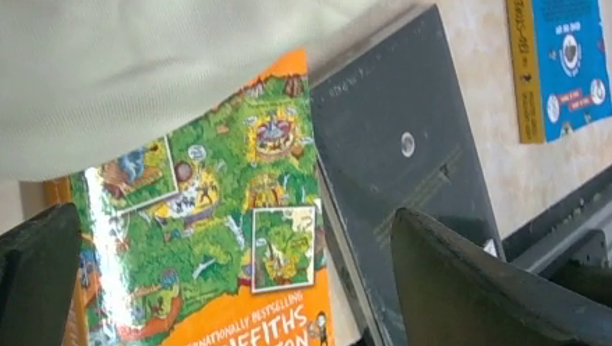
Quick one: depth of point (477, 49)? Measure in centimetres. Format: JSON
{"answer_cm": 47.2}
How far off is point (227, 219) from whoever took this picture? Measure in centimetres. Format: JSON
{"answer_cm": 26.3}
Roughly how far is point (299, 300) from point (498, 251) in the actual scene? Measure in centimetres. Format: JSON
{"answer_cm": 21.9}
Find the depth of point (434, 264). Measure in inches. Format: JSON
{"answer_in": 4.8}
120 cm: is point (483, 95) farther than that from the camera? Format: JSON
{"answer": false}
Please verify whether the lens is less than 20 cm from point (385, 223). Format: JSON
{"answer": false}
